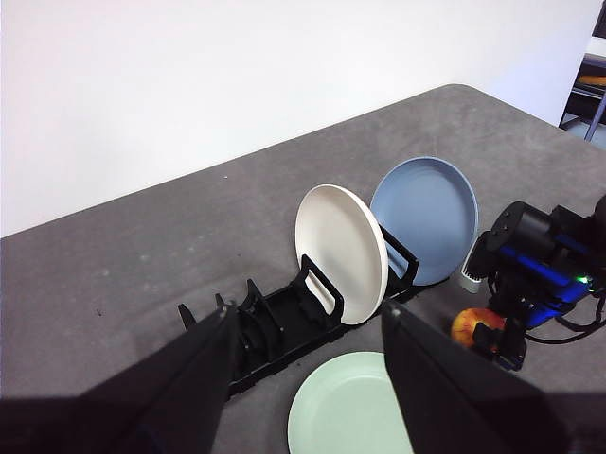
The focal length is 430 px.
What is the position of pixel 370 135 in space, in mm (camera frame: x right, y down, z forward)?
(143, -219, 1019)

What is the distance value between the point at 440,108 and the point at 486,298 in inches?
23.77

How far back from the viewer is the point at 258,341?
1.983 feet

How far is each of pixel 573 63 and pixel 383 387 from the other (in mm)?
1402

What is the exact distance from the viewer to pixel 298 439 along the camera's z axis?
1.692 ft

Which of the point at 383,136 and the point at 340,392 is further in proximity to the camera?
the point at 383,136

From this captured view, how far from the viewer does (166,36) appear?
750mm

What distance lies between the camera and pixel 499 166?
0.911m

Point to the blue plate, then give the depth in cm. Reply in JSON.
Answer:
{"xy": [425, 215], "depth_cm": 67.1}

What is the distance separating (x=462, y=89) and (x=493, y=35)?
0.546 feet

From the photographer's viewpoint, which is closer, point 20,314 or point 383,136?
point 20,314

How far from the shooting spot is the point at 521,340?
0.486m

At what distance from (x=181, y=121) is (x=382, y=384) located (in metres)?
0.622

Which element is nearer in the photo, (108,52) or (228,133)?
(108,52)

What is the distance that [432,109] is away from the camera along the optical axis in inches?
43.25

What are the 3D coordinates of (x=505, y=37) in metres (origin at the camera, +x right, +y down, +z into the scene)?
(0.538, -0.528, 1.195)

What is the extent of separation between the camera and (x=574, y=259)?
426mm

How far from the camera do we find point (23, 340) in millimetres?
643
